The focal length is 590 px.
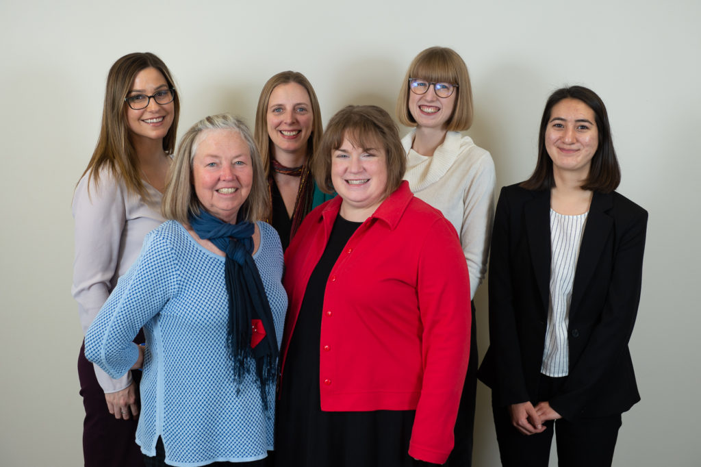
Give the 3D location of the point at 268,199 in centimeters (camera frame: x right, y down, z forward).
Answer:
(-28, -12, 201)

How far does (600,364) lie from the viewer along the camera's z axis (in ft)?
6.88

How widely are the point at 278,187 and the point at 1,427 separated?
2244 millimetres

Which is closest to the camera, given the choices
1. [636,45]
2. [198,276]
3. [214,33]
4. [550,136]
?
[198,276]

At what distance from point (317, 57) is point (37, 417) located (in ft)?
8.46

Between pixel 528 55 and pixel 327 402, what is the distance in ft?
6.42

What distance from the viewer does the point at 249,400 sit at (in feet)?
5.72

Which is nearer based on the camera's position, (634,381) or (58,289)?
(634,381)

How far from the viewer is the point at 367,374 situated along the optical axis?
178 centimetres

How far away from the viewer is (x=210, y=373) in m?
1.69

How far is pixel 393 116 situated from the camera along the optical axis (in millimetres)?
3162

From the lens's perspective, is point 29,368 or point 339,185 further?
point 29,368

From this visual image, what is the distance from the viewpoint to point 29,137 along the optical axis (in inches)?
126

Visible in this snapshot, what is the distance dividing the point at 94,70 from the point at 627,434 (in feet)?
11.0

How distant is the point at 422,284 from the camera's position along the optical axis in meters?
1.75

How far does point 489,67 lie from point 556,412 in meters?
1.66

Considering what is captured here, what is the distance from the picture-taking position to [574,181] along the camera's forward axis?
224 centimetres

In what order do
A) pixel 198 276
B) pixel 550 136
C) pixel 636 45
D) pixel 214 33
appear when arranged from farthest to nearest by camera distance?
pixel 214 33
pixel 636 45
pixel 550 136
pixel 198 276

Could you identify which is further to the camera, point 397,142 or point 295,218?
point 295,218

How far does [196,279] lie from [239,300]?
136 millimetres

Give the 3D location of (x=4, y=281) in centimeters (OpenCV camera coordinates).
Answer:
(-193, 27, 328)

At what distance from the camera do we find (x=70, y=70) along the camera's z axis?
3.18 meters

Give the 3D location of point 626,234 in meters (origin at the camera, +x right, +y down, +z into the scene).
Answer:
(1.00, 0.00, 2.12)
